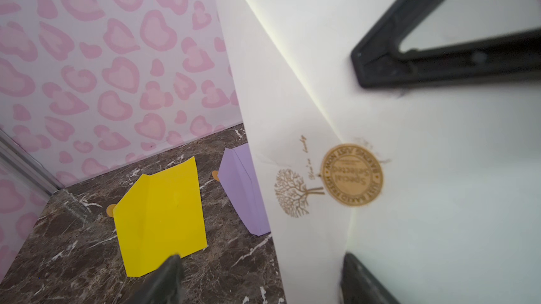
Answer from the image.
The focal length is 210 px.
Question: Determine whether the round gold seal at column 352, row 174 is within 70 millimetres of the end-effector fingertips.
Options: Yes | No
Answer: Yes

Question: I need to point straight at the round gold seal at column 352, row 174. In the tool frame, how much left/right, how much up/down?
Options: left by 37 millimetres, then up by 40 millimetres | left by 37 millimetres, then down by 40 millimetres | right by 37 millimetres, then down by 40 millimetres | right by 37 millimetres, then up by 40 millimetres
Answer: right by 37 millimetres, then up by 40 millimetres

